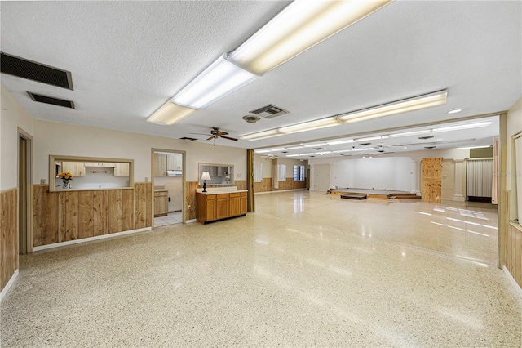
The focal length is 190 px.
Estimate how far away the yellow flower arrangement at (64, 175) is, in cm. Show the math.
Endpoints: (57, 174), (73, 176)
Real size ≈ 35.1 cm
Size in pixels = sqrt((73 - 57)^2 + (176 - 174)^2) = 16 px
Distance = focal length * real size / size in pixels = 190 * 35.1 / 16 = 416.8 cm
